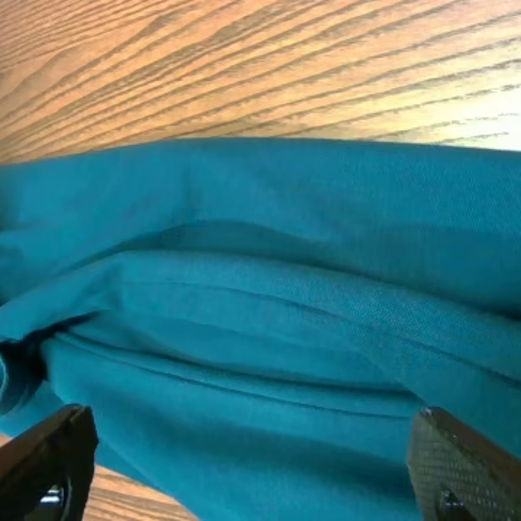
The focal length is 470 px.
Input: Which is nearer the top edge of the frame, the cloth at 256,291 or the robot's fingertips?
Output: The cloth at 256,291.
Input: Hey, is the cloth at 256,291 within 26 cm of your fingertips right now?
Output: Yes.
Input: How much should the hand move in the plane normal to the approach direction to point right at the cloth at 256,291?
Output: Right: 0.2 cm, down: 3.5 cm.
